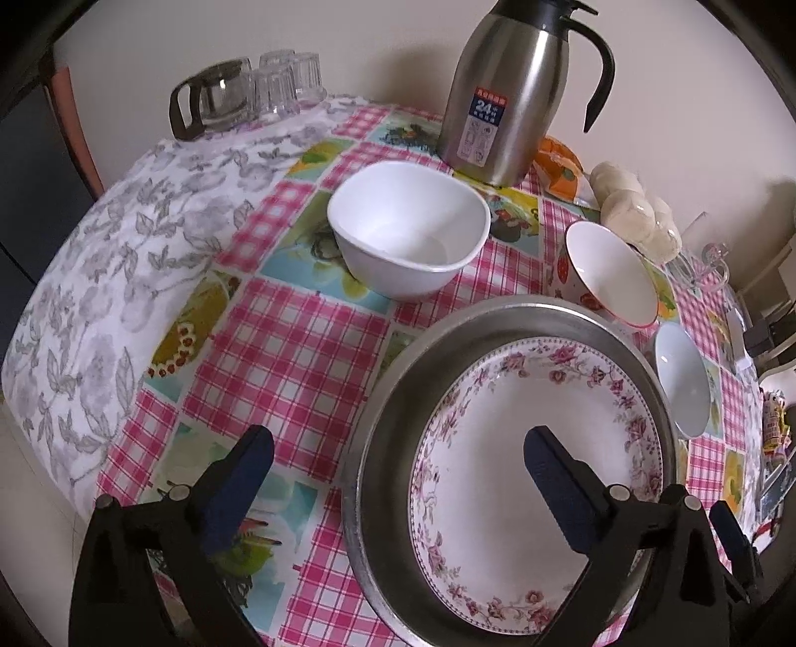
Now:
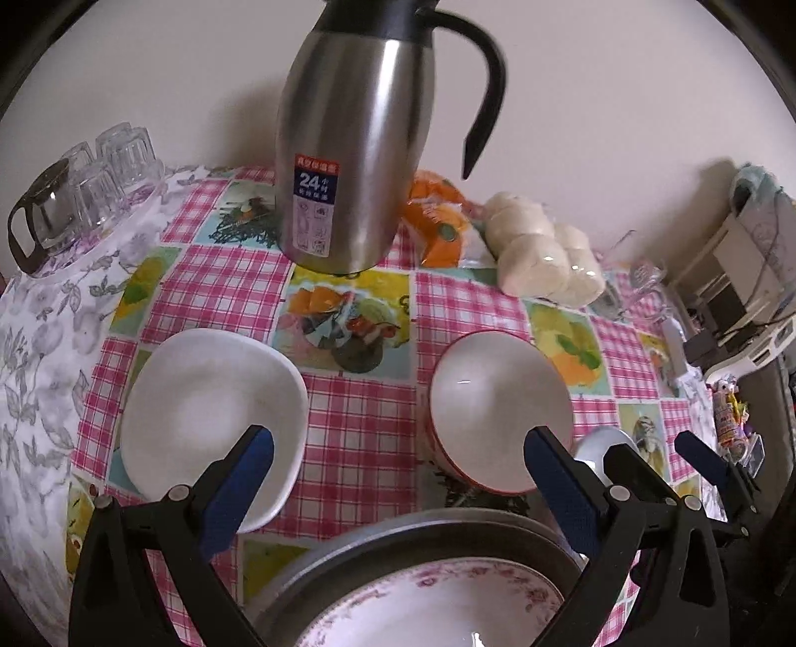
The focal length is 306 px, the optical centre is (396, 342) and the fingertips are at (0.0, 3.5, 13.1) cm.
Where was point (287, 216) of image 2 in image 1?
[456, 132]
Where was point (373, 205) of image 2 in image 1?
[520, 138]
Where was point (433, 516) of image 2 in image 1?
[577, 310]
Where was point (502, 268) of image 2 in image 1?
[605, 211]
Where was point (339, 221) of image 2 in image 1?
[498, 140]
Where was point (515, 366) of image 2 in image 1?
[617, 261]
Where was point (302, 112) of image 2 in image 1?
[481, 61]
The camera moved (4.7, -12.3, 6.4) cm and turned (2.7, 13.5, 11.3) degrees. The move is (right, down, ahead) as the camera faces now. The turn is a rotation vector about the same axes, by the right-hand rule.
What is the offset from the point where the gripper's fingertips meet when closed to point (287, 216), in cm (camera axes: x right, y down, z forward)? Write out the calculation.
Match in image 1: (456, 132)
Lens distortion: too large to triangulate
Depth ≈ 23.5 cm
Right of the camera ≈ -9.3 cm
Down from the camera ≈ -10.8 cm
From the fingertips = (right, down, depth) - fingertips = (-9.3, -10.8, 23.5) - (0.0, 3.5, 13.1) = (-9.3, -14.3, 10.4) cm
If I closed now, would that point be between the fingertips? no
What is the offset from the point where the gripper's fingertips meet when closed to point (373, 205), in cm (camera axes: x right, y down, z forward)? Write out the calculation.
Match in image 1: (520, 138)
Lens distortion: too large to triangulate
Depth ≈ 22.6 cm
Right of the camera ≈ -1.9 cm
Down from the camera ≈ -10.9 cm
From the fingertips = (right, down, depth) - fingertips = (-1.9, -10.9, 22.6) - (0.0, 3.5, 13.1) = (-1.9, -14.4, 9.5) cm
If I closed now, would that point be between the fingertips? no
